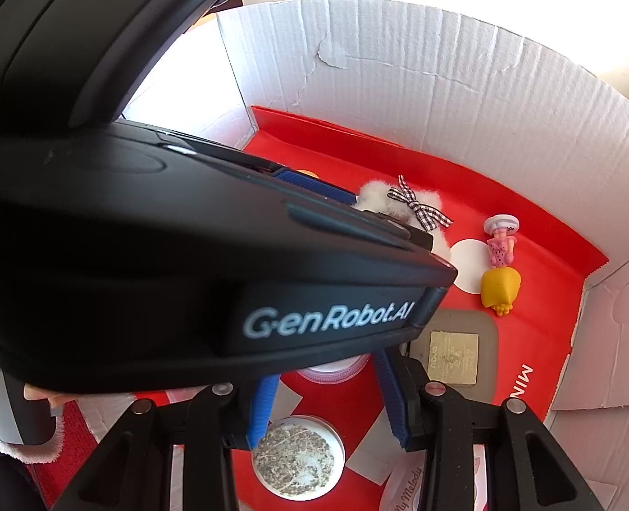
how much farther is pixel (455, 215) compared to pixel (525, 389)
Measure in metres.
0.047 m

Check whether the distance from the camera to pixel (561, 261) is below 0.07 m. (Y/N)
N

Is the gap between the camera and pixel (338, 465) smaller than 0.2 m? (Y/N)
Y

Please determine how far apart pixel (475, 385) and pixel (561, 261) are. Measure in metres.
0.097 m

